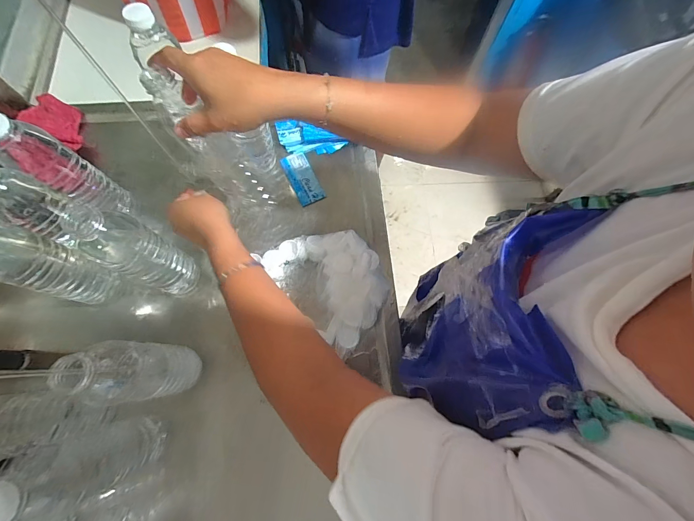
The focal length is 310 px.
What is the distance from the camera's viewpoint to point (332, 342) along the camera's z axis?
445mm

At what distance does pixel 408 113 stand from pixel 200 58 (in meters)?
0.203

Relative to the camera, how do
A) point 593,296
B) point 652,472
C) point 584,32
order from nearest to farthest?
point 652,472 → point 593,296 → point 584,32

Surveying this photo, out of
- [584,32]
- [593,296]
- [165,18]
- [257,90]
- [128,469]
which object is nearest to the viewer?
[593,296]

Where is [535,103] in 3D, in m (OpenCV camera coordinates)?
(0.167, -0.138, 0.275)

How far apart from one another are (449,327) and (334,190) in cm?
33.7

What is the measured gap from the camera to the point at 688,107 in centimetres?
18.3

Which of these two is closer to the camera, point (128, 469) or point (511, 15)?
point (128, 469)

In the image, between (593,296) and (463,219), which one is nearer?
(593,296)

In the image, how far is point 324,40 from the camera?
0.734 metres

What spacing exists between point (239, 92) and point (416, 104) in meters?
0.175

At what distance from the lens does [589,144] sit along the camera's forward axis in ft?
0.809

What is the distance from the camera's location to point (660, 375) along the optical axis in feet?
0.452

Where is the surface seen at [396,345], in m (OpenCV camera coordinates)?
(0.071, 0.123, 0.451)

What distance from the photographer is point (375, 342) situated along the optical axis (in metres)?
0.460

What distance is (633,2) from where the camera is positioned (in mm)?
1085

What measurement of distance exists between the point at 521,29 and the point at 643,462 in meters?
1.649

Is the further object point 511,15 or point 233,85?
point 511,15

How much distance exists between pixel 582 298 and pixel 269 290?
0.277 meters

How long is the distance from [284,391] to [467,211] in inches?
55.56

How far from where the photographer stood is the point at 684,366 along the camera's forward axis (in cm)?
13.4

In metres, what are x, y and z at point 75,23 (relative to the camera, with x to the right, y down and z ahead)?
(-0.606, -0.528, 0.697)

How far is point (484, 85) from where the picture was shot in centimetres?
154.0
